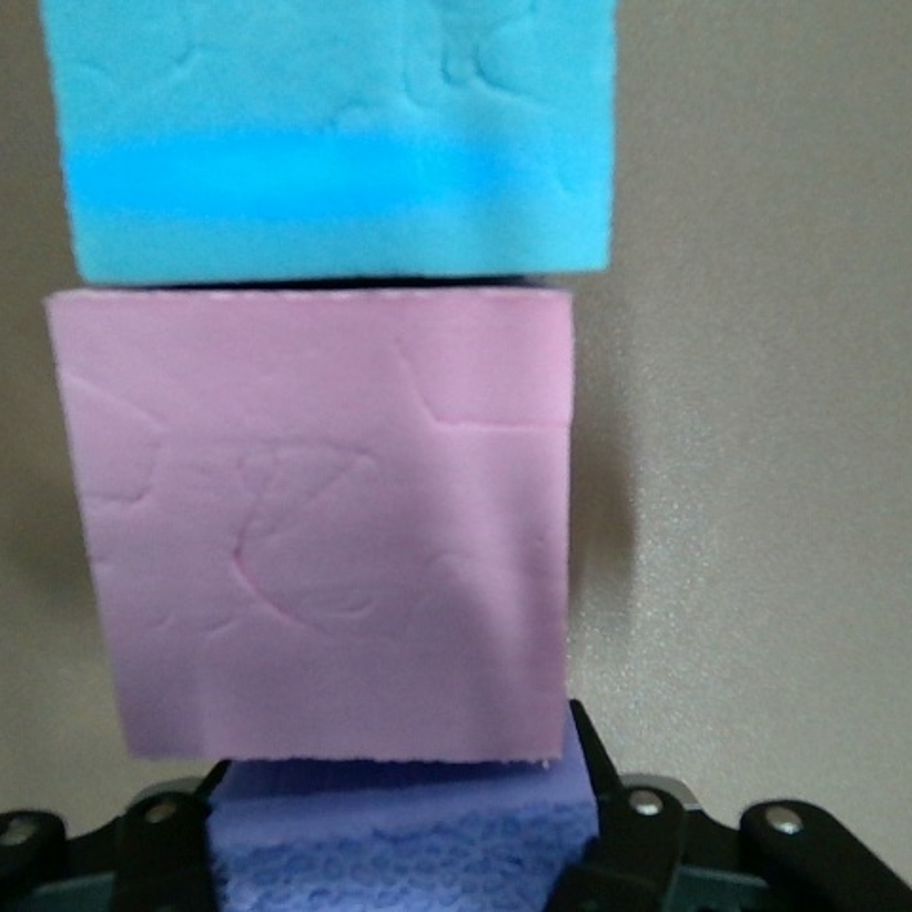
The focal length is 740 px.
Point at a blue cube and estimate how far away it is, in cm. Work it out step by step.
Pixel: (337, 135)
Edge pixels: (59, 142), (612, 142)
Size in the image = 612 - 59 = 553 px
Real size ~ 6.0 cm
Distance = focal length * real size / size in the image = 740 * 6.0 / 553 = 8.0 cm
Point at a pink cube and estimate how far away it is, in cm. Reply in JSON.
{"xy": [318, 523], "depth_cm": 9.2}
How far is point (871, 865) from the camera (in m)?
0.096
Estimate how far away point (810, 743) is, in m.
0.169
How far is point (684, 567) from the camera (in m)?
0.156
